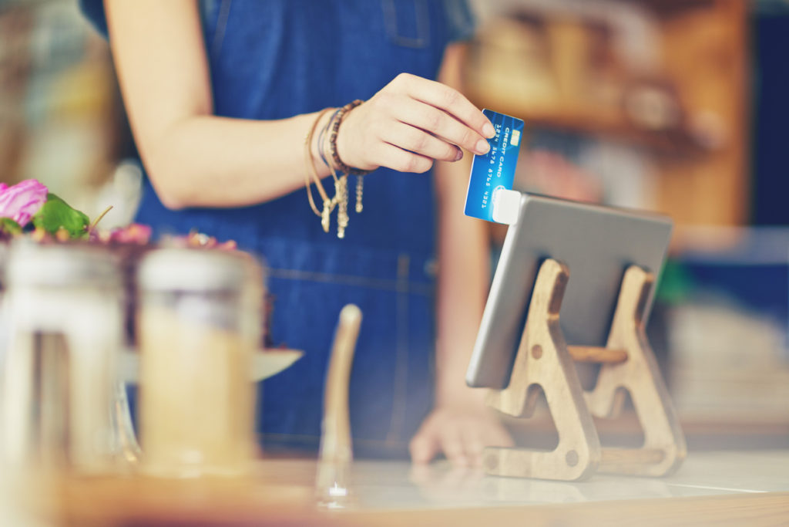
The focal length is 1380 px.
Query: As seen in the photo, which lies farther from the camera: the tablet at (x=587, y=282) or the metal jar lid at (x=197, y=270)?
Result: tablet
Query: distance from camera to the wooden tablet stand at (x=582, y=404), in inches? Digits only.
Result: 43.3
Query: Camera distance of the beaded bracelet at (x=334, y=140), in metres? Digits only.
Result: 1.131
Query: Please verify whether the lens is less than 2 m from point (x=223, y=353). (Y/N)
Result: Y.
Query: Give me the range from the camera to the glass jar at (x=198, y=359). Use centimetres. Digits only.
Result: 82.3
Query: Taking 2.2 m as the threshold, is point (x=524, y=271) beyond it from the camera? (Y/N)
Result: N.
